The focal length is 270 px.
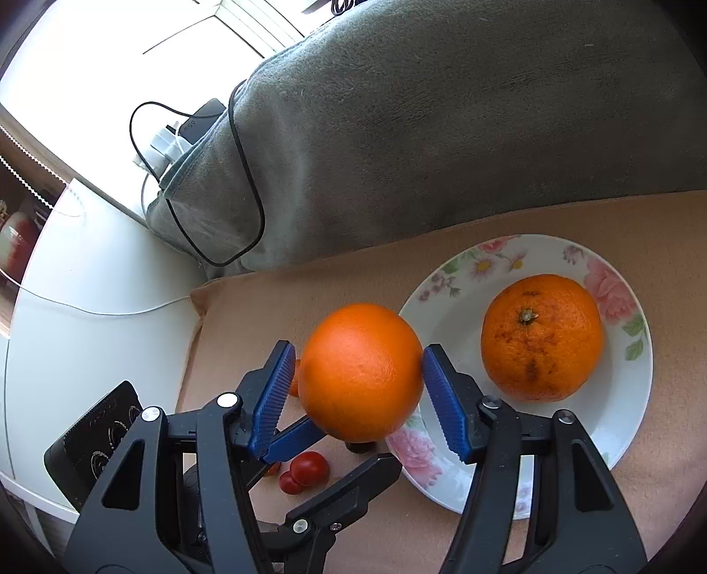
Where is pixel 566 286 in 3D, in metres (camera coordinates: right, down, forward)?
(0.104, 0.004, 0.105)

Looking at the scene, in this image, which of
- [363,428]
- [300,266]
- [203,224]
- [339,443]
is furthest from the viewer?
[300,266]

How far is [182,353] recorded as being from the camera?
0.43m

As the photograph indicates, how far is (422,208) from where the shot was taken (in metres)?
0.19

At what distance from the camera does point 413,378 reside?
4.50 inches

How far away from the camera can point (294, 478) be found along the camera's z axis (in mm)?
189

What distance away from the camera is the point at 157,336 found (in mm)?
394

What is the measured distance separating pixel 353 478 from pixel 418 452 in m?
0.08

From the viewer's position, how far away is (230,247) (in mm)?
336

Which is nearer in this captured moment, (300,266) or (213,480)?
(213,480)

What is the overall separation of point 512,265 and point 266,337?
28.4cm

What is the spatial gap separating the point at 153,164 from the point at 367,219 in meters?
0.27

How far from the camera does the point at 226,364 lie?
35.9 centimetres

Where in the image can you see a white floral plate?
[627,424]

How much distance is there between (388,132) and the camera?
13.7cm

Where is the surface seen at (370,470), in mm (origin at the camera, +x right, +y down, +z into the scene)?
(6, 76, 88)

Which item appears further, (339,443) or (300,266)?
(300,266)

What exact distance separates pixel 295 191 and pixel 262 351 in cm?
20.9
